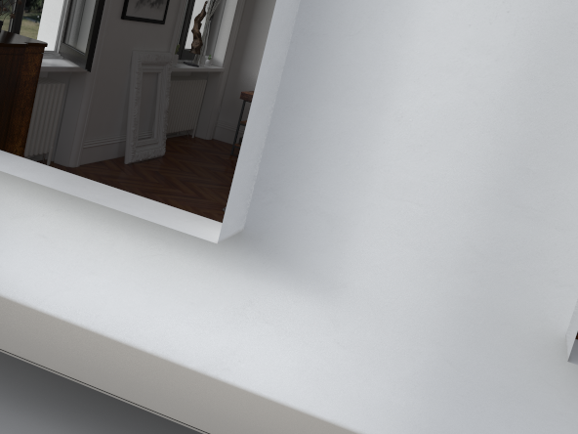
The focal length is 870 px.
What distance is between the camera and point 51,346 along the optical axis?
385 cm

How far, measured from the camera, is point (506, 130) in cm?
316

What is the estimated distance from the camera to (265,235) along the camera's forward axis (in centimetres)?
348

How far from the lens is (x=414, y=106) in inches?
127

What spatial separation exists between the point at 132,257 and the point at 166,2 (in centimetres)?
518

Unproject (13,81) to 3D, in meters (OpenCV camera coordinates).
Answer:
(-1.64, -0.80, 5.05)

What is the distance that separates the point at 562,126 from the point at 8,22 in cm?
473

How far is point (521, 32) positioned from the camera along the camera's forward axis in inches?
122

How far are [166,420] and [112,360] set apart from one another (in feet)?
2.84

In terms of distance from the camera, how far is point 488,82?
3148mm

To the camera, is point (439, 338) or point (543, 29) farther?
point (439, 338)

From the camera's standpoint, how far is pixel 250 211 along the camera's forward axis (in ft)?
11.4

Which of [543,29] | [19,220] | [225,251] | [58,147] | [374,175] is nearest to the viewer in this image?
[543,29]

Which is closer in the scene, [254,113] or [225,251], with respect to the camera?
[254,113]

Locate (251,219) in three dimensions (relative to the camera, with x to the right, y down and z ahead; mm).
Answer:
(-152, 9, 3487)

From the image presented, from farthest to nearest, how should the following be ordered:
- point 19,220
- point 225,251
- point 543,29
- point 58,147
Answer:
point 58,147 → point 19,220 → point 225,251 → point 543,29

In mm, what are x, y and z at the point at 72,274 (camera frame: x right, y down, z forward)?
(-944, 249, 3758)

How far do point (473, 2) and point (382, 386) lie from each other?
4.92ft

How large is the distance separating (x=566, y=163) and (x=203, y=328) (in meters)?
1.58

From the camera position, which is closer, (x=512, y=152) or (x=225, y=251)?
(x=512, y=152)

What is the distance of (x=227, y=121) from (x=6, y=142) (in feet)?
18.5

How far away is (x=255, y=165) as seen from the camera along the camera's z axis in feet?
11.1

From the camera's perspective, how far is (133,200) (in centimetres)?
351
